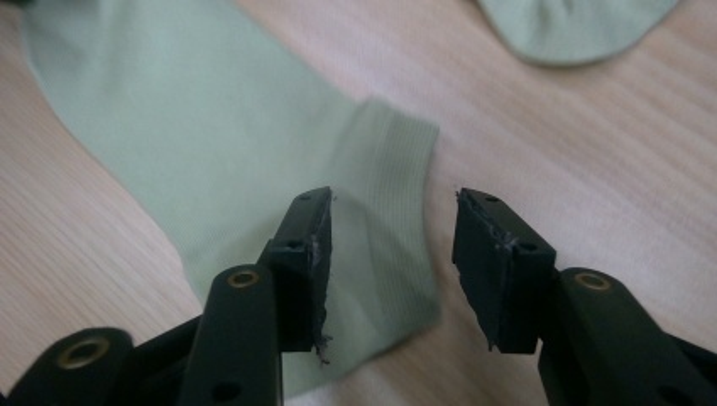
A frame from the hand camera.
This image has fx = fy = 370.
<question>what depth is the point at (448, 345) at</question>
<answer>Depth: 112mm.</answer>
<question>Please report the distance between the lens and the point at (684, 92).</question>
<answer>126mm, roughly.</answer>
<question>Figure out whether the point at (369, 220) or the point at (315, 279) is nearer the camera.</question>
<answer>The point at (315, 279) is the nearer one.</answer>
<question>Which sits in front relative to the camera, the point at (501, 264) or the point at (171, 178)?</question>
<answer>The point at (501, 264) is closest.</answer>
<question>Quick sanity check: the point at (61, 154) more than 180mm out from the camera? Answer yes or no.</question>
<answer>no</answer>
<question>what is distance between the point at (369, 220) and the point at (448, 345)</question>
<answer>I'd say 46mm.</answer>
